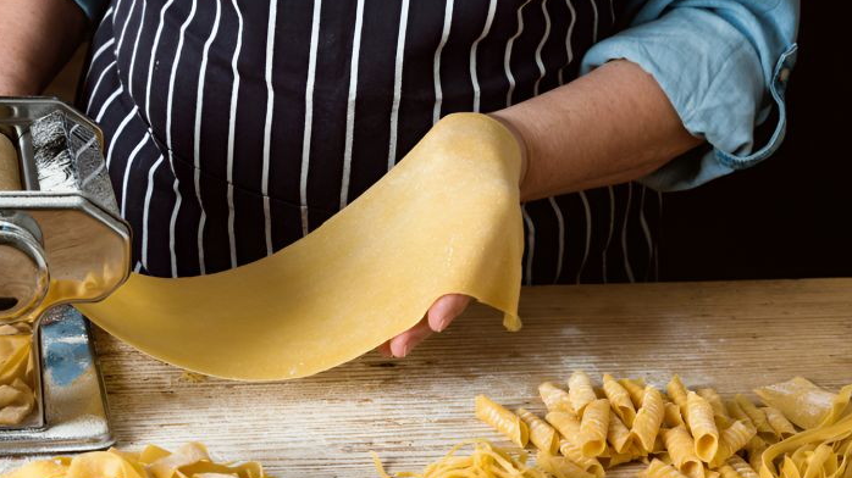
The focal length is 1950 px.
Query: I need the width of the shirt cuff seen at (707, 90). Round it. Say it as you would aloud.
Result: twelve centimetres
